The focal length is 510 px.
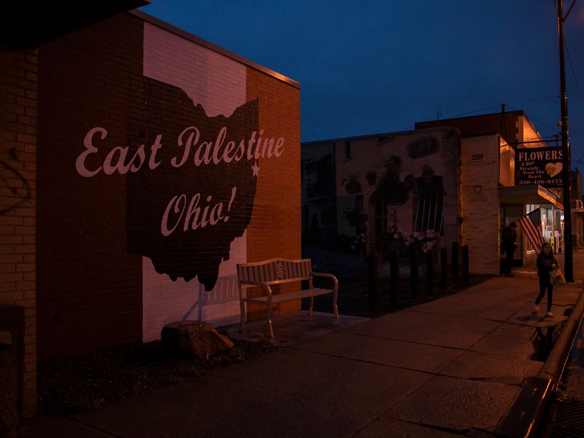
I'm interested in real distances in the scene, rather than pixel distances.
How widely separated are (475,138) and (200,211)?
14.5m

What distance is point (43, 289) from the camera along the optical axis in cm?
581

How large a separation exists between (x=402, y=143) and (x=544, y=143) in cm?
2792

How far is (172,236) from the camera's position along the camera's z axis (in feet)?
24.7

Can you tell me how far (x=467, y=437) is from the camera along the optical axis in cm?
427

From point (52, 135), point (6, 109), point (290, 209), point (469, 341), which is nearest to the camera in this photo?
point (6, 109)

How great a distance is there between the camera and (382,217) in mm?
20343

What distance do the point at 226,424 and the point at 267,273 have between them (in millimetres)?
4756

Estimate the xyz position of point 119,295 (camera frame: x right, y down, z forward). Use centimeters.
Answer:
(-230, 101, 667)

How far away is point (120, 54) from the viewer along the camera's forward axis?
681 cm

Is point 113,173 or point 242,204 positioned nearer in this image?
point 113,173

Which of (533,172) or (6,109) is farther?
(533,172)

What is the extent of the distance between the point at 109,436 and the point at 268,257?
584 cm

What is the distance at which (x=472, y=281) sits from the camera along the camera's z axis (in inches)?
662

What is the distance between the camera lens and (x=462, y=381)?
18.9ft

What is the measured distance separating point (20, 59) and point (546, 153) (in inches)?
727

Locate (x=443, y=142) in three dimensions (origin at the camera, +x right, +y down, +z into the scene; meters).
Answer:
(5.62, -2.82, 19.07)

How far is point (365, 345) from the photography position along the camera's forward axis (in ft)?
24.2

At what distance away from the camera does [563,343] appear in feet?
25.7

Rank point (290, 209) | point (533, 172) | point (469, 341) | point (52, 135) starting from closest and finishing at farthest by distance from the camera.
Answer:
point (52, 135), point (469, 341), point (290, 209), point (533, 172)

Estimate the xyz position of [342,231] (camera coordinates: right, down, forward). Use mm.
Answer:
(2106, 503, 21198)

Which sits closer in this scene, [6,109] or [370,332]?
[6,109]

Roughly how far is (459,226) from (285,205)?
1090 cm
